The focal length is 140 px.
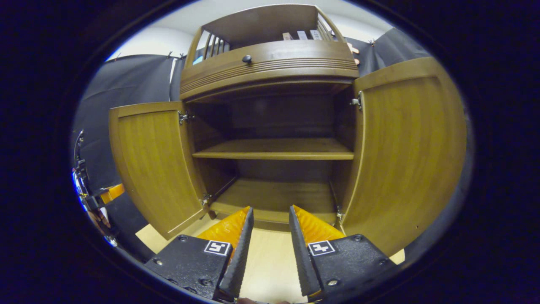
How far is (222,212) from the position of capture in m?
0.49

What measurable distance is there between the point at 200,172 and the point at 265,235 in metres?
0.40

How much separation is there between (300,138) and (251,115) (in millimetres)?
254

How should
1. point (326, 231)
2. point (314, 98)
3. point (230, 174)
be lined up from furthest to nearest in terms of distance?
1. point (230, 174)
2. point (314, 98)
3. point (326, 231)

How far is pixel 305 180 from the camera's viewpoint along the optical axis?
2.265ft

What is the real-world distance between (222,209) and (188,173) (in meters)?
0.22

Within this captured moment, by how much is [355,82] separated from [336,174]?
16.39 inches

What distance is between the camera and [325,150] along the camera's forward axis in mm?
360

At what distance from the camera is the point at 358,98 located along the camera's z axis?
24.7 cm

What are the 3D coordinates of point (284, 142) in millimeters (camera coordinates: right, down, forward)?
(50, -50, 484)

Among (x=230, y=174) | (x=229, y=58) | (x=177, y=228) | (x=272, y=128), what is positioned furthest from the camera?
(x=230, y=174)

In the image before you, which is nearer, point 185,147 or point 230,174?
point 185,147

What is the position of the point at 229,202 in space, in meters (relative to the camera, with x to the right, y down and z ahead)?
(-0.184, 0.242, 0.557)

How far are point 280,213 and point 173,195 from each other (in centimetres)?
41.1

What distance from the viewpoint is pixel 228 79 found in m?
0.31

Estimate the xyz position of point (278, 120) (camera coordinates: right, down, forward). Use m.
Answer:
(0.035, -0.171, 0.578)

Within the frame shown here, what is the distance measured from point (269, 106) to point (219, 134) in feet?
0.87

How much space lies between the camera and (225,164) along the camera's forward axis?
65.5cm

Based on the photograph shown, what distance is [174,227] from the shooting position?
0.34 meters

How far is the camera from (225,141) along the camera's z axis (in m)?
0.60

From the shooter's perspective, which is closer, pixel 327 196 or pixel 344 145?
pixel 344 145

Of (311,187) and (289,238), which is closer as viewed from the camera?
(289,238)

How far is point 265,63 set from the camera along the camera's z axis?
0.28m
